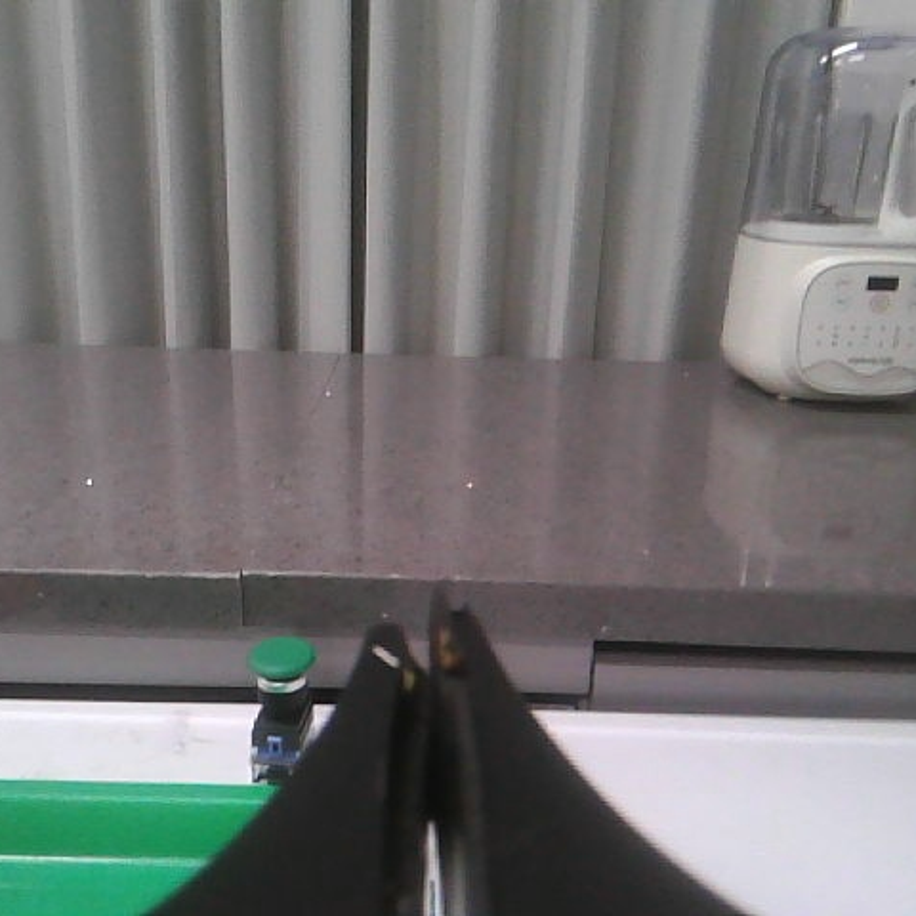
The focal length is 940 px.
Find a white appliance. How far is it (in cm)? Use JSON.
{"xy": [840, 294], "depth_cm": 92.1}
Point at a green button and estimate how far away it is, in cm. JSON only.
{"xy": [285, 657], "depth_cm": 54.0}
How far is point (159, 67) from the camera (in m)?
1.094
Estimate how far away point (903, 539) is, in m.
0.673
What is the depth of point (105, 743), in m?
0.580
